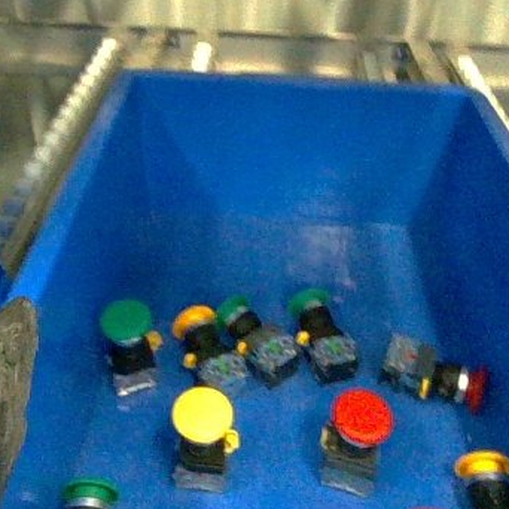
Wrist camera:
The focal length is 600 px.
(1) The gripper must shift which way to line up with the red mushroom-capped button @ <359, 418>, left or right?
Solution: Right, that's it.
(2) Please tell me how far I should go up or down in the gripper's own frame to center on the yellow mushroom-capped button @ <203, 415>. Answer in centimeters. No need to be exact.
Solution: In the end effector's frame, the vertical correction needed to align with the yellow mushroom-capped button @ <203, 415> is 27 centimeters down.
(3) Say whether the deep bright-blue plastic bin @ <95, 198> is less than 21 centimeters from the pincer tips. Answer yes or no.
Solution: no
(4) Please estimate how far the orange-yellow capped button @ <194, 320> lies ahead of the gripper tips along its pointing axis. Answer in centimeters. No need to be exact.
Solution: Estimated 31 centimeters.
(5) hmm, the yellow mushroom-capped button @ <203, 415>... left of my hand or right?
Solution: Should be left.
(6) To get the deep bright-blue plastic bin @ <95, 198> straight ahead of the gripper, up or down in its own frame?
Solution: In the end effector's frame, the vertical direction toward the deep bright-blue plastic bin @ <95, 198> is down.
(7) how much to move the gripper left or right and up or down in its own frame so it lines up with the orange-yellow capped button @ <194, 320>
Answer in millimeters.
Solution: In the gripper's own frame, pointing the fingers straight at the orange-yellow capped button @ <194, 320> calls for a shift of 32 millimeters left and 288 millimeters down.
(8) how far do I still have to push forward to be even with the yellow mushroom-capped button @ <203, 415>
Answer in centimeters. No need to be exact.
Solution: Looks like 20 centimeters.
